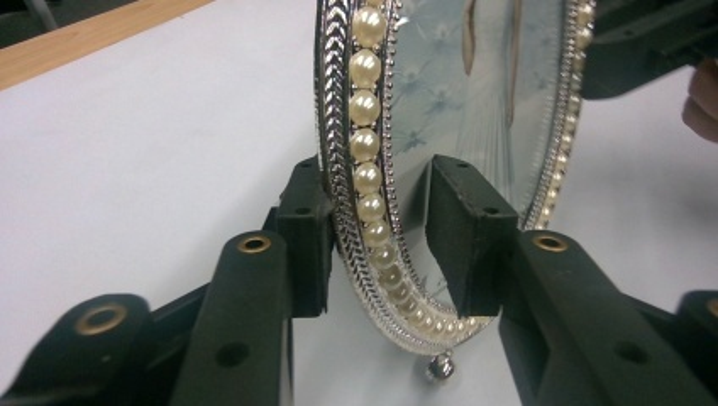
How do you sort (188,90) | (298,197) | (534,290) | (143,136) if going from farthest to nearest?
1. (188,90)
2. (143,136)
3. (298,197)
4. (534,290)

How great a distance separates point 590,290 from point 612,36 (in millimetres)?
113

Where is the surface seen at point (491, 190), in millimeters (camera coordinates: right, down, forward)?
(32, -3, 89)

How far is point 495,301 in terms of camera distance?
83 millimetres

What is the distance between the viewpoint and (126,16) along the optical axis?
0.365 m

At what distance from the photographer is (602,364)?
0.049 m

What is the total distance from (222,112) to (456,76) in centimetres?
20.0

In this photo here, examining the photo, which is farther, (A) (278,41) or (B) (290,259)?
(A) (278,41)

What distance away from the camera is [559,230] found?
215 millimetres

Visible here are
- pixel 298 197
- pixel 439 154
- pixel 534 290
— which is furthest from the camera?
pixel 439 154

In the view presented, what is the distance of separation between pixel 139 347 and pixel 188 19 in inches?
15.58

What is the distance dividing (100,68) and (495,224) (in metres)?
0.328

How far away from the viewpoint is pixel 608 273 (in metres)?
0.198

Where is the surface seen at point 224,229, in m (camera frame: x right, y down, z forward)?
(-0.070, 0.013, 0.191)

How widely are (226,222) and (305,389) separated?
3.75 inches

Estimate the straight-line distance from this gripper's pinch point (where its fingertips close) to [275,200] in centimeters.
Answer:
11.4

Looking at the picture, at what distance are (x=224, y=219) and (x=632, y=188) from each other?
0.868 feet

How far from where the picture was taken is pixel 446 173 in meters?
0.097

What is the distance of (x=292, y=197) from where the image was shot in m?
0.086

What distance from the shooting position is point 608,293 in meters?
0.061

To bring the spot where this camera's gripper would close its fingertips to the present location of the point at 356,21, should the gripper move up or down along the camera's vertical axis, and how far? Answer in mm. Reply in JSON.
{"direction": "up", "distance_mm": 34}

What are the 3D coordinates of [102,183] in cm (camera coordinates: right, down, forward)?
(-14.4, -1.1, 20.4)

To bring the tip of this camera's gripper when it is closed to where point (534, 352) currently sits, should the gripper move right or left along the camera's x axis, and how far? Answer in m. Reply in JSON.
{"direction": "right", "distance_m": 0.027}

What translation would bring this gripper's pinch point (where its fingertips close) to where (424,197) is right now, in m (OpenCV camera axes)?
(0.014, 0.003, 0.001)

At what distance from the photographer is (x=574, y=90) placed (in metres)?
0.144

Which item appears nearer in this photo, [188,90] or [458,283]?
[458,283]

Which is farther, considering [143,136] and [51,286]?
[143,136]
